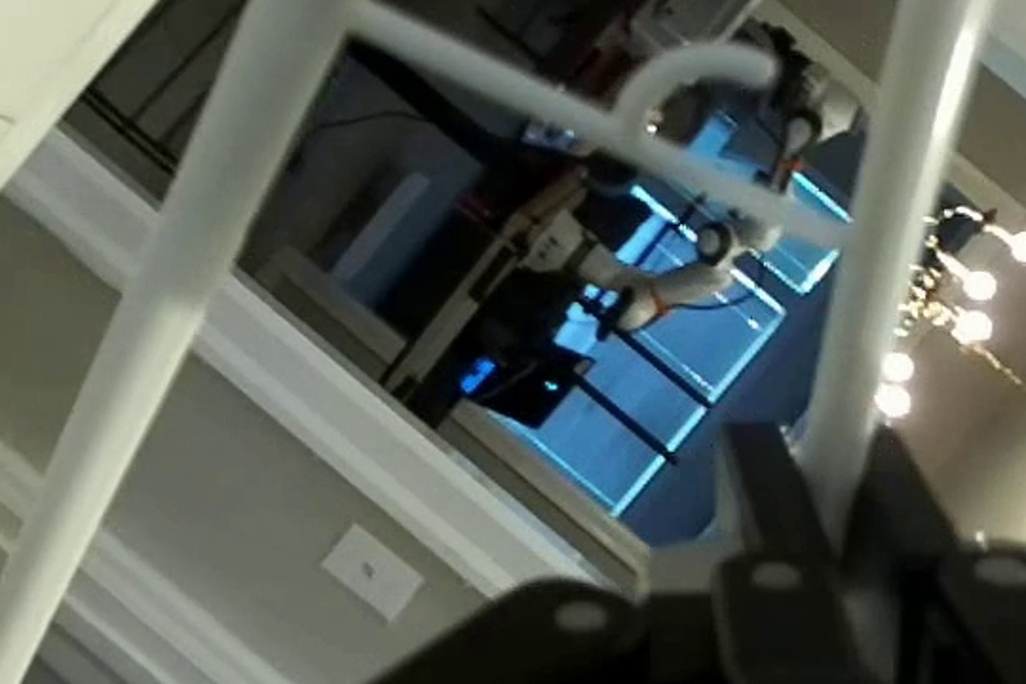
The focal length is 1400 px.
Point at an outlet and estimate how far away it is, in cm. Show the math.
Pixel: (360, 559)
Endpoints: (336, 542), (408, 602)
Apparent size = √((408 − 336)² + (602 − 542)²) = 94 px
Actual size ≈ 11.4 cm
Distance = focal length × actual size / apparent size = 1400 × 11.4 / 94 = 169.8 cm
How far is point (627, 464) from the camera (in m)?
4.370
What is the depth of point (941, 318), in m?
3.870
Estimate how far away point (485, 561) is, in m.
1.695
